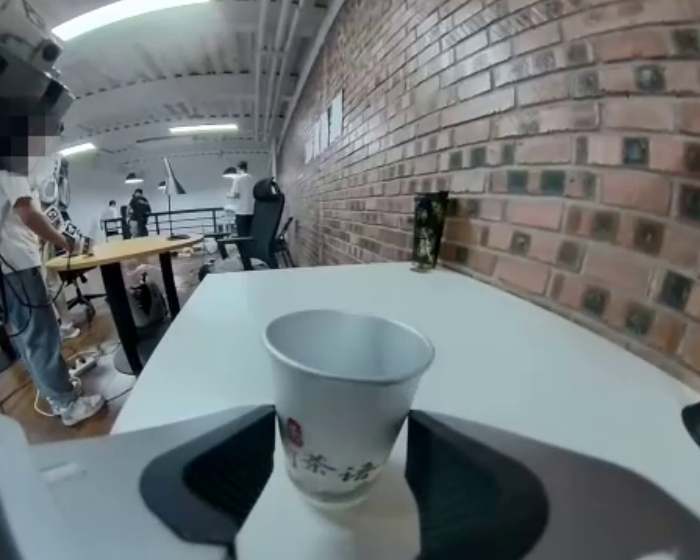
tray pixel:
Not in this picture.
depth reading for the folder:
Folder not found.
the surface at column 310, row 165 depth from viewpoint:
2.27m.
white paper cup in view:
Yes.
